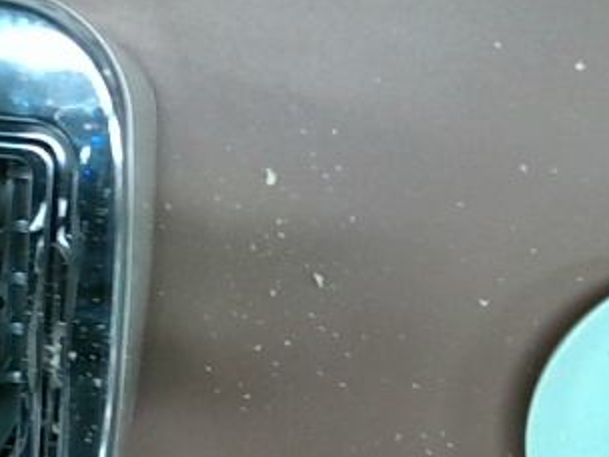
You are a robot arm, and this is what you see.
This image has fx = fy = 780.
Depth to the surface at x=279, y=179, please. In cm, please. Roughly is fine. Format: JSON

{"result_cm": 44}

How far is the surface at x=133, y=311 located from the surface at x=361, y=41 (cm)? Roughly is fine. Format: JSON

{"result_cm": 22}

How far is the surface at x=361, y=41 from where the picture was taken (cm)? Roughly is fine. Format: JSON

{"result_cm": 44}

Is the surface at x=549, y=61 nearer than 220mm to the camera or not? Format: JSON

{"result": false}

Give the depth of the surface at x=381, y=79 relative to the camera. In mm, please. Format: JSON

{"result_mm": 444}

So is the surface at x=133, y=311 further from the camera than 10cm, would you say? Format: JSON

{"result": true}

